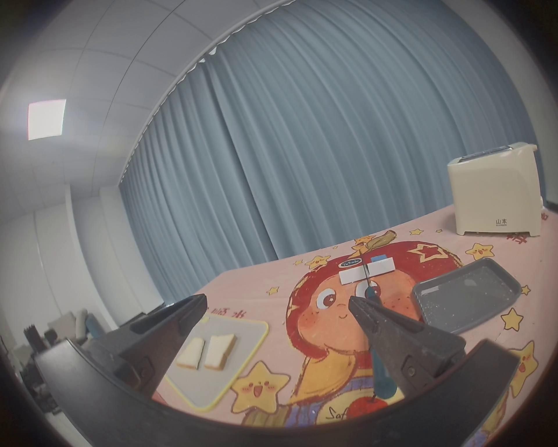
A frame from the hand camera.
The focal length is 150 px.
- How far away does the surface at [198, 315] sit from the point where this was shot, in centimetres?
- 8.1 cm
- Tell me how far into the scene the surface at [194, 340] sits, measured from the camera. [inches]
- 9.9 in
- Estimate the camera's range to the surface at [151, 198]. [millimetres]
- 1769 mm
